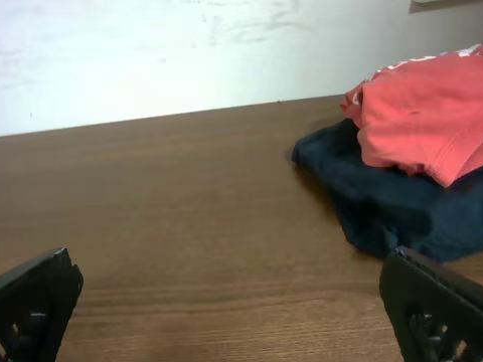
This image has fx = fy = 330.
[request] What's the camera's distance to the garment @ (442,111)? Reply in plain English.
[reply] It's 287 mm away.
[request] State the lateral offset of the garment @ (442,111) with respect to the gripper tips. Reply in plain English.
[reply] From here, 189 mm right.
[request] In the wrist-mounted camera's picture, how far above or below the tool's aim does the garment @ (442,111) appear? Reply in plain English.
[reply] Moving 8 mm up aligns it.
